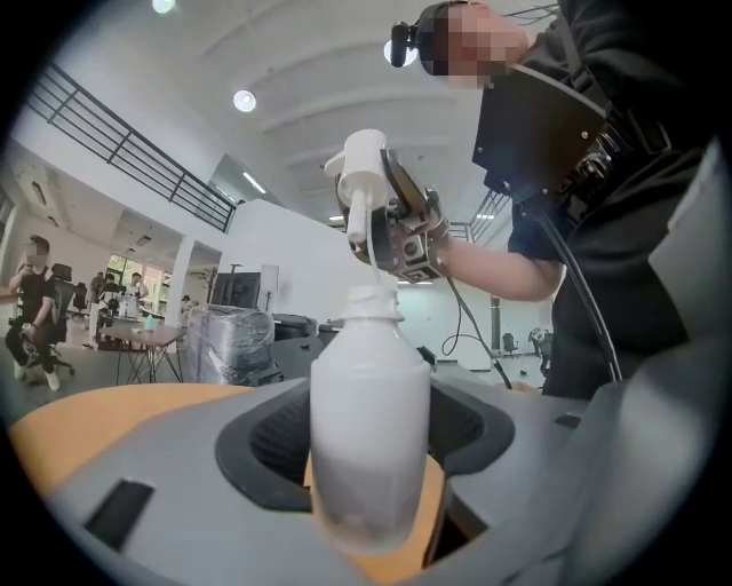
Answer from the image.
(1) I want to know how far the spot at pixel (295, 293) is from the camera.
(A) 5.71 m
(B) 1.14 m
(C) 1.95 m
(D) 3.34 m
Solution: D
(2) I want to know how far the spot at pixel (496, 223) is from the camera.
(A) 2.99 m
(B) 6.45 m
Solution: A
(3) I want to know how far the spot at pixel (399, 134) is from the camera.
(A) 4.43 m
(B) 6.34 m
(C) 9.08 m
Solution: A
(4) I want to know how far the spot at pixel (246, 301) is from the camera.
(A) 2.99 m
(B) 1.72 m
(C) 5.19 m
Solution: A
